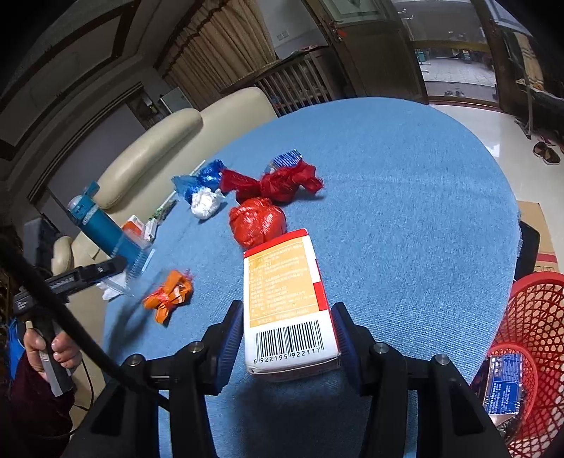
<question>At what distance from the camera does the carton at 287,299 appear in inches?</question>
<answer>about 4.2 inches</answer>
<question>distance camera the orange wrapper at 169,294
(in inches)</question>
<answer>about 9.4 inches</answer>
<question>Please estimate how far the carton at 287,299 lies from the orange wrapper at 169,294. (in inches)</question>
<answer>about 7.8 inches</answer>
